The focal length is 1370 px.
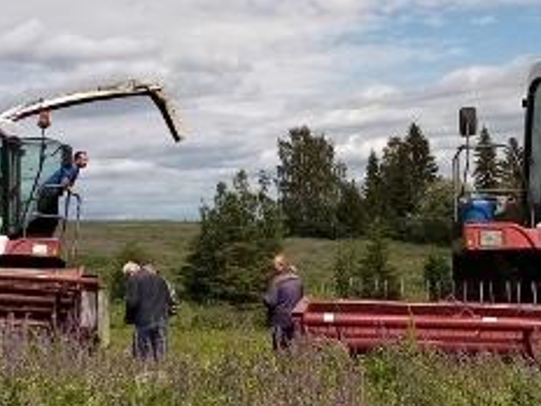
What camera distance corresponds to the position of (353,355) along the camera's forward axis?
9.65 meters

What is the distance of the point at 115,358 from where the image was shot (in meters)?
7.87

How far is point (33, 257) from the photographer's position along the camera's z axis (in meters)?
18.7

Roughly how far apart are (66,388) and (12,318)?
5628 millimetres

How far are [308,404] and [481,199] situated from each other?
8.62 metres

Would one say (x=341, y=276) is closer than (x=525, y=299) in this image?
No

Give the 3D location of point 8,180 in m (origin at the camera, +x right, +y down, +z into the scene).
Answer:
(-3.65, -0.31, 19.17)

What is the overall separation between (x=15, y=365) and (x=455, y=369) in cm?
261

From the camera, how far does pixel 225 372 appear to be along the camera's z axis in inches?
291

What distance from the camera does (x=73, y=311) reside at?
13033mm

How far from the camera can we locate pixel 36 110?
2247 cm

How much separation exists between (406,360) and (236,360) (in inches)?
45.9

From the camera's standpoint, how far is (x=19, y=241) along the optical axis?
18496 mm

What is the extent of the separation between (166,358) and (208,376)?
80 cm

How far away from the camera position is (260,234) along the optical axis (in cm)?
5243

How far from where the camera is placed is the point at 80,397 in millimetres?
6555

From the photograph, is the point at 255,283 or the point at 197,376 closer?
the point at 197,376

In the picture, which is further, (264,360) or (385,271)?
(385,271)

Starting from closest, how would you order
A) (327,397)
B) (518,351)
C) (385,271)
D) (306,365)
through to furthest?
(327,397) → (306,365) → (518,351) → (385,271)

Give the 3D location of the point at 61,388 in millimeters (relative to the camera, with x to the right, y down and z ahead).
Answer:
(-1020, 907, 6692)

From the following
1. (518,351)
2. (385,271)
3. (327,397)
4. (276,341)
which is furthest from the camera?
(385,271)

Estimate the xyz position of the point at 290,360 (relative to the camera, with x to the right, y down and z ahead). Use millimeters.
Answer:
(115, 911, 7885)

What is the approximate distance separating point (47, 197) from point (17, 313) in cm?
691
